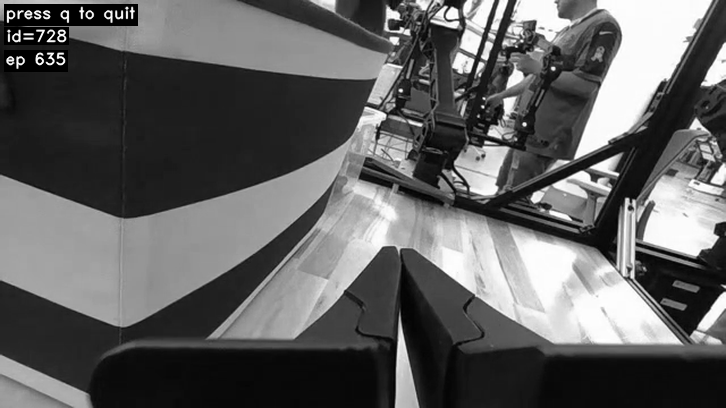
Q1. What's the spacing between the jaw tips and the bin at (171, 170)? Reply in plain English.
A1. Straight-line range from the fingertips to the bin at (171, 170): 11.5 centimetres.

